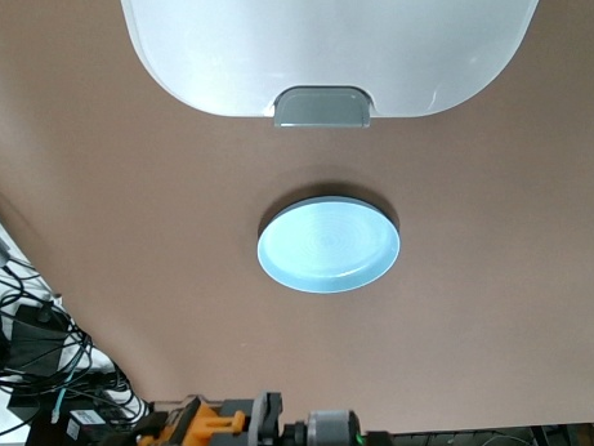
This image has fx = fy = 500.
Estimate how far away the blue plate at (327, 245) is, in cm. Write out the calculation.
Real span ≈ 18.5 cm
Edges: (258, 244), (398, 244)
Span in pixels = 398 − 258 = 140 px
Distance from the camera = focal length × real span / span in pixels = 500 × 18.5 / 140 = 66.1 cm
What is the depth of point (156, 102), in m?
0.50
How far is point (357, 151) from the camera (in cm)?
55.4
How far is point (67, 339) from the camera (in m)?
0.87
